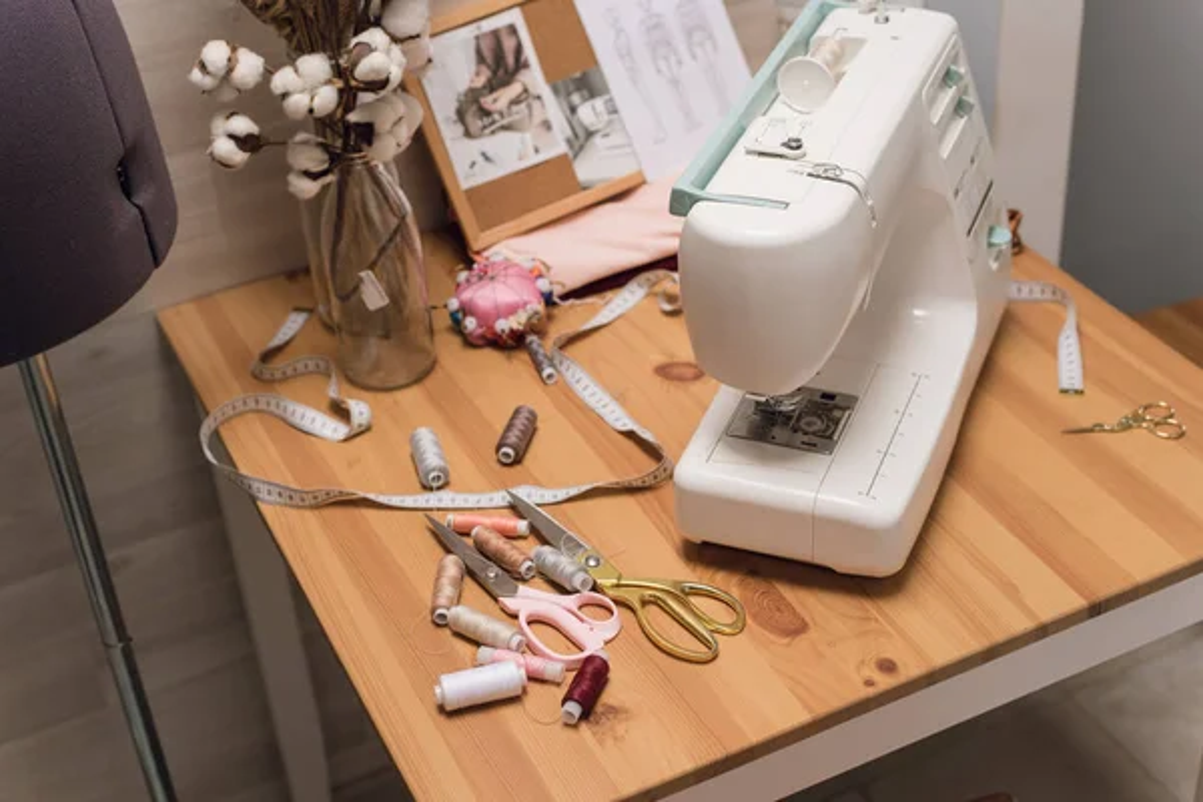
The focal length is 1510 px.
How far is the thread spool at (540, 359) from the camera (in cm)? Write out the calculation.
Endpoints: (528, 333), (554, 383)
Actual size ≈ 5.3 cm
Size in pixels = √((554 - 528)² + (383 - 333)²) = 56 px
Depth = focal length · actual size / size in pixels = 1510 · 5.3 / 56 = 142.9 cm
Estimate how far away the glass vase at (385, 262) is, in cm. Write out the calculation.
Endpoints: (361, 160), (389, 390)
Actual size ≈ 21.2 cm
Size in pixels = √((389 - 361)² + (390 - 160)²) = 232 px
Depth = focal length · actual size / size in pixels = 1510 · 21.2 / 232 = 138.0 cm
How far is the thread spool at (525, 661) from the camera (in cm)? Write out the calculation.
Endpoints: (476, 651), (565, 676)
Actual size ≈ 6.6 cm
Size in pixels = √((565 - 476)² + (676 - 651)²) = 92 px
Depth = focal length · actual size / size in pixels = 1510 · 6.6 / 92 = 108.3 cm
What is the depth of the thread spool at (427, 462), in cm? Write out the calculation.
Endpoints: (419, 427), (439, 490)
Actual size ≈ 5.7 cm
Size in pixels = √((439 - 419)² + (490 - 427)²) = 66 px
Depth = focal length · actual size / size in pixels = 1510 · 5.7 / 66 = 130.4 cm
